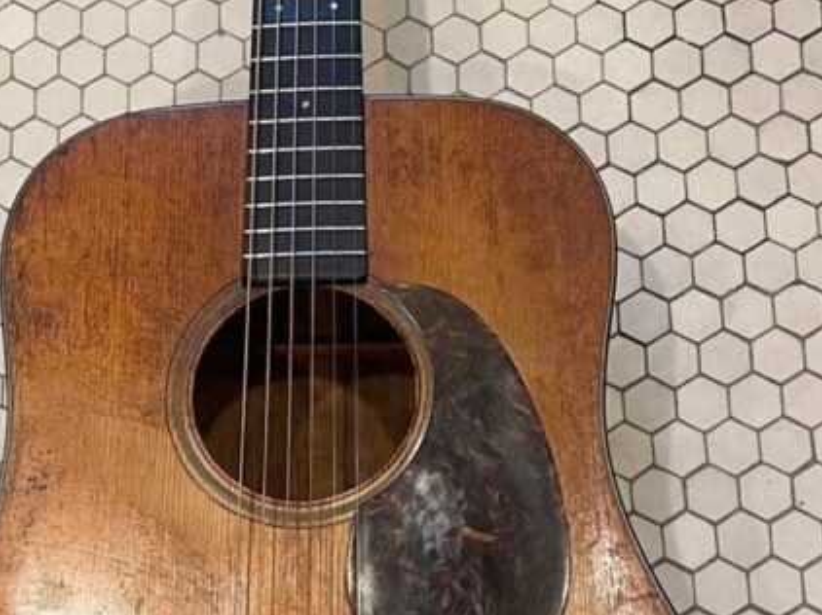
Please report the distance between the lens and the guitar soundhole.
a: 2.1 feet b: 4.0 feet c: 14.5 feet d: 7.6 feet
b: 4.0 feet
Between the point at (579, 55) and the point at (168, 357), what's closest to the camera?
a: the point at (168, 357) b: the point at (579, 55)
a: the point at (168, 357)
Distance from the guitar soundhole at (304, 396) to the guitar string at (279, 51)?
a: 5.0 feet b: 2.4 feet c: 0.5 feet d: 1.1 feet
c: 0.5 feet
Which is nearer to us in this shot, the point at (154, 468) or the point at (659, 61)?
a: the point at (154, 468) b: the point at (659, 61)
a: the point at (154, 468)
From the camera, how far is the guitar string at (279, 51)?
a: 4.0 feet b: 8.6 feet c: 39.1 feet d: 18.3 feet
a: 4.0 feet
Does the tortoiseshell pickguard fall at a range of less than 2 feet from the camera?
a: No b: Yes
a: No
